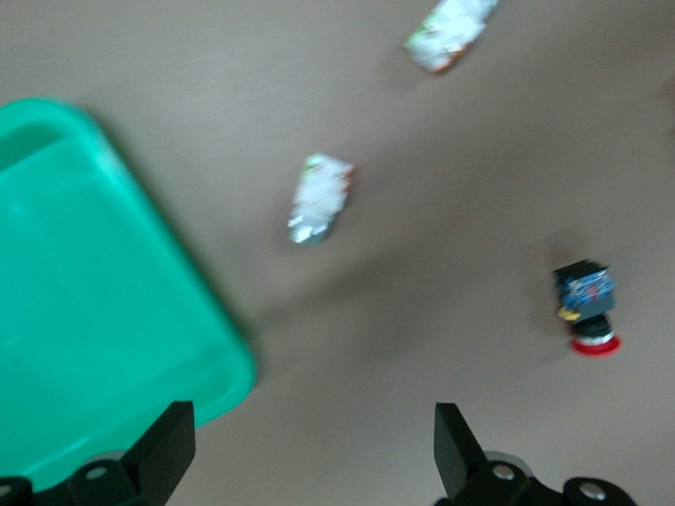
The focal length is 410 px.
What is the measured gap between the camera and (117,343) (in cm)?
34.1

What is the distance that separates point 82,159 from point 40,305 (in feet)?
0.411

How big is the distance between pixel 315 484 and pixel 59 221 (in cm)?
32.8

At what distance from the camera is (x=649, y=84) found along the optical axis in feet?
1.072

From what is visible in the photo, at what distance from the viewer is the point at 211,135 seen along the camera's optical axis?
0.305 metres

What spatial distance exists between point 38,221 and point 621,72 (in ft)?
1.543

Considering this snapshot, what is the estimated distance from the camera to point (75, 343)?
0.338 metres

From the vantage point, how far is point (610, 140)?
1.103 feet

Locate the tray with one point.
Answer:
(95, 317)

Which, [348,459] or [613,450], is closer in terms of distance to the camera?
[348,459]

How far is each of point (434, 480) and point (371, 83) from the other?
380 mm

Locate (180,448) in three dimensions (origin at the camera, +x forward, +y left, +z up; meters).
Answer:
(0.138, 0.055, -0.065)

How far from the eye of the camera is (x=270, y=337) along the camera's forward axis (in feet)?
1.159

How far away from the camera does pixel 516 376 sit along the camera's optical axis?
1.275 feet

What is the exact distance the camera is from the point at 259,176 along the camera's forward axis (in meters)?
0.316

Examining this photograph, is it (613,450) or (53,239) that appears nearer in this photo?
(53,239)

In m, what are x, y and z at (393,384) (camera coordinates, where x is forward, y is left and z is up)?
(0.378, -0.049, -0.117)

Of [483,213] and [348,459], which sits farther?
[348,459]
